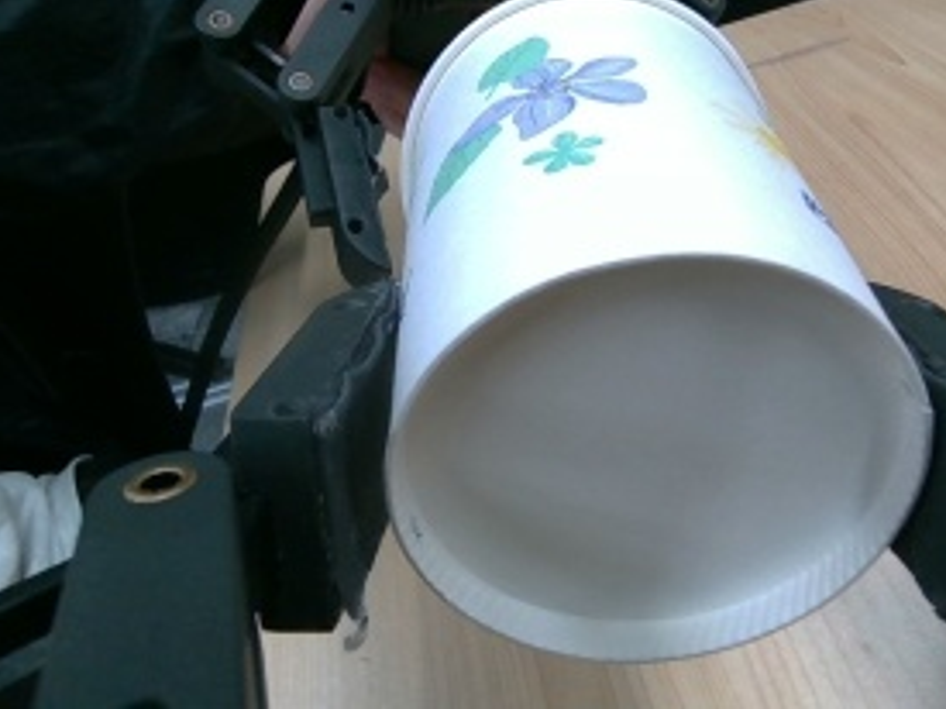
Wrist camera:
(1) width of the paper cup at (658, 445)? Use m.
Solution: 0.048 metres
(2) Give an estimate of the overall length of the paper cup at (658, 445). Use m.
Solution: 0.086 metres
